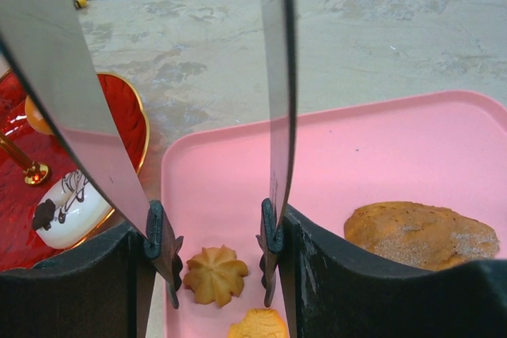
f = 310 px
Determine the left-right offset of the brown pastry at column 213, row 279 from the fingertips. Measure in centimeters.
left by 0.3
Give the lateral move that would center the gripper on the pink tray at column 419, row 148. Measure in centimeters.
right by 17.4
